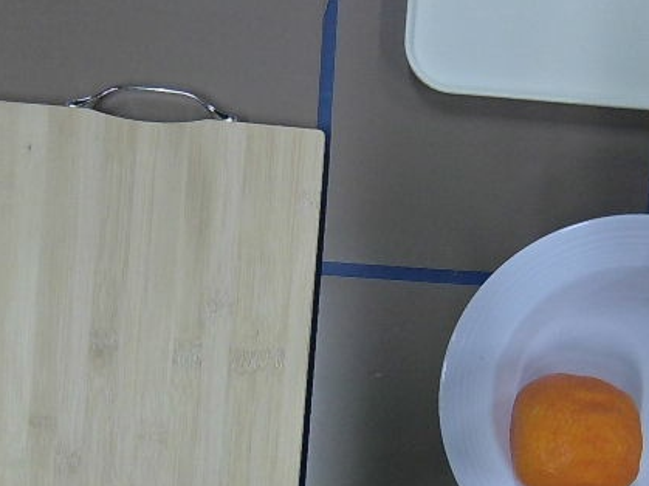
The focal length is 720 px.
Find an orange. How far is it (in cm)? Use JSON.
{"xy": [573, 424], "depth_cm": 47.1}
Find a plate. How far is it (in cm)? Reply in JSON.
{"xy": [632, 301], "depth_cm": 49.5}
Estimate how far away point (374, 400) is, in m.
0.519
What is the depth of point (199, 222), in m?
0.487
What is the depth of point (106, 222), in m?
0.484
